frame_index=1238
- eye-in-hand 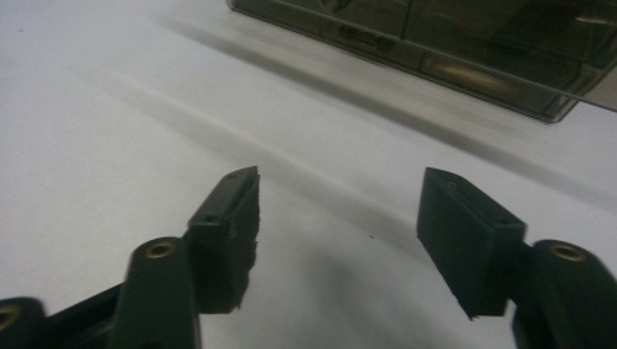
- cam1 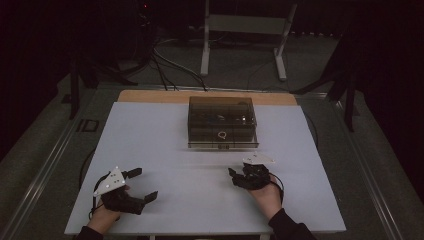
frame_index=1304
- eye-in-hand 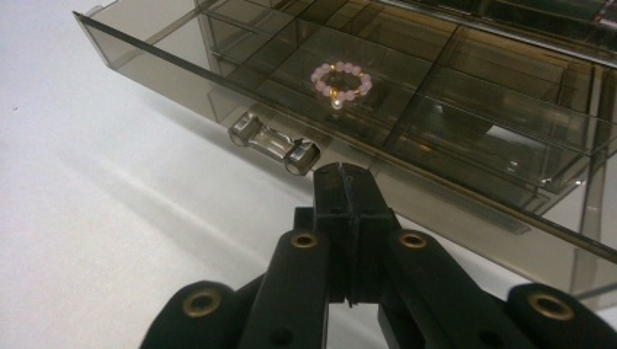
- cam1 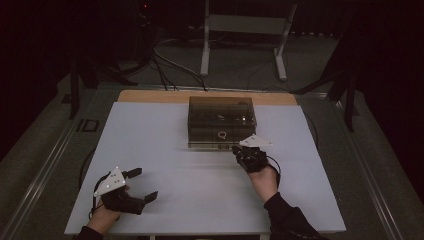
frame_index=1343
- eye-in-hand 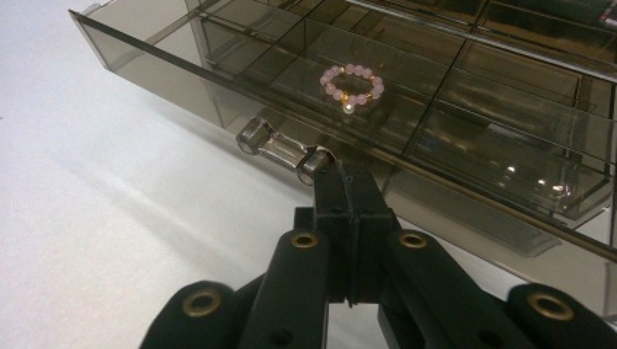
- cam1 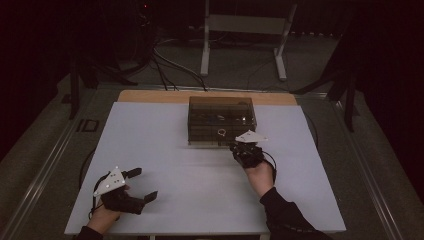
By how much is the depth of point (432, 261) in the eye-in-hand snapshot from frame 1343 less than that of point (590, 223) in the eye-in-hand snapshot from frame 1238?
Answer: 8 cm
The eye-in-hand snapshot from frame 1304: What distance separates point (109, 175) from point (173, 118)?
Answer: 6 cm
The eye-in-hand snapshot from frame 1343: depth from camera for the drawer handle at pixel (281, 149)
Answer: 12 cm
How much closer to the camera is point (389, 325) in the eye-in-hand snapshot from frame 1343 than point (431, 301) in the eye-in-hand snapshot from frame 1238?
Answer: 6 cm
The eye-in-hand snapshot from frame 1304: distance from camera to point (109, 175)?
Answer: 21 cm
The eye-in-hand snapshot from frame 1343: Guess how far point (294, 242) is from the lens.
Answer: 7 cm
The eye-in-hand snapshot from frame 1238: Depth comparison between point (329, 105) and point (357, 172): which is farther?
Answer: point (329, 105)
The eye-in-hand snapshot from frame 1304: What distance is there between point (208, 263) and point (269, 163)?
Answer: 8 cm
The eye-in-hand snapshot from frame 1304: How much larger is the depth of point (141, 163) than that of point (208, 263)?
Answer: 4 cm
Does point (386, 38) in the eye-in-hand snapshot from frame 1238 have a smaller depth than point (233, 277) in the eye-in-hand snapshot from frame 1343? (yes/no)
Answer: no
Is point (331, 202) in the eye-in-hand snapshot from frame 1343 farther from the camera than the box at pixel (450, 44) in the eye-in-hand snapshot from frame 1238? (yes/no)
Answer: no
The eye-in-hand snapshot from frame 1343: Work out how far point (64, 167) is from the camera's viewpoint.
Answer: 21 cm
